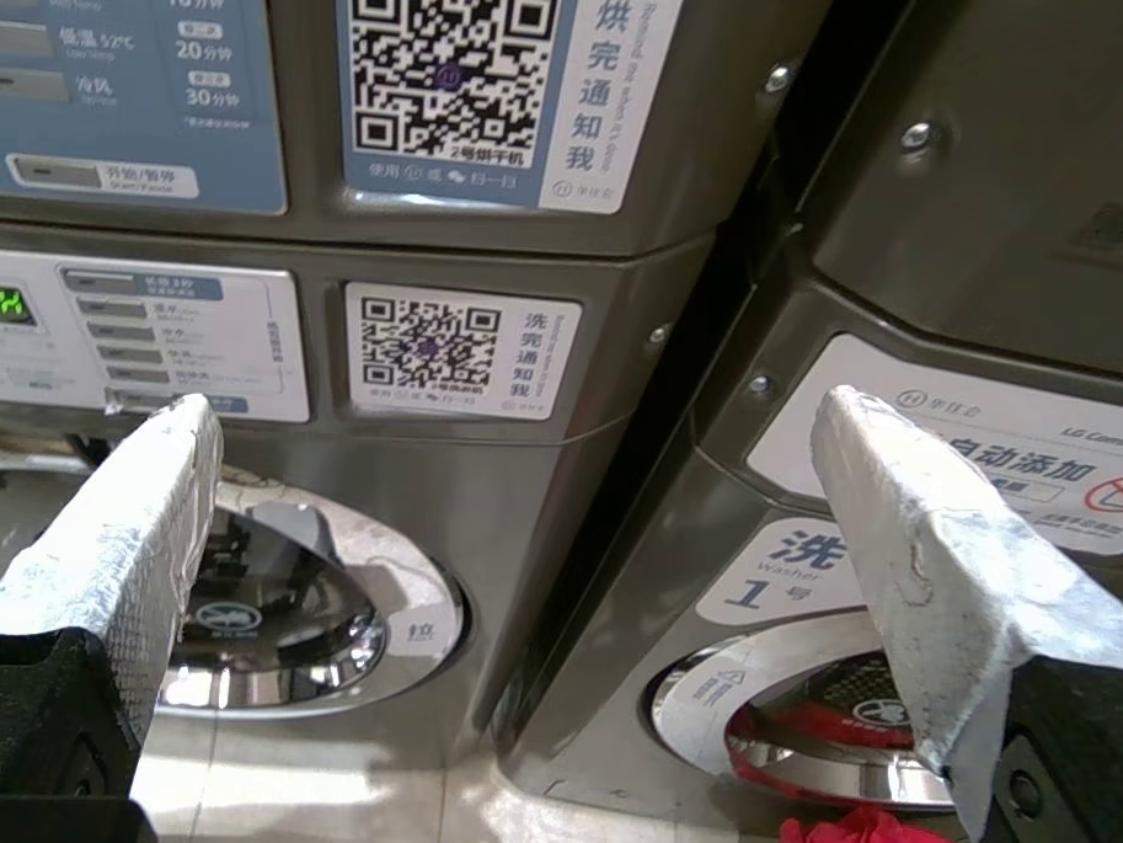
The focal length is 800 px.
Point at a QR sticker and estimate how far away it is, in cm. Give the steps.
Location: (453, 57)
Edges: (352, 84), (546, 84)
Size in pixels = 546 − 352 = 194 px
Real size ≈ 6.1 cm
Depth = focal length × real size / size in pixels = 800 × 6.1 / 194 = 25.2 cm
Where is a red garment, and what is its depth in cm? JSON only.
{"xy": [869, 841], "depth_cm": 81.8}
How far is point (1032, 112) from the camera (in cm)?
23.6
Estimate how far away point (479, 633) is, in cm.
67.7
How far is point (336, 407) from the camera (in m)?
0.400
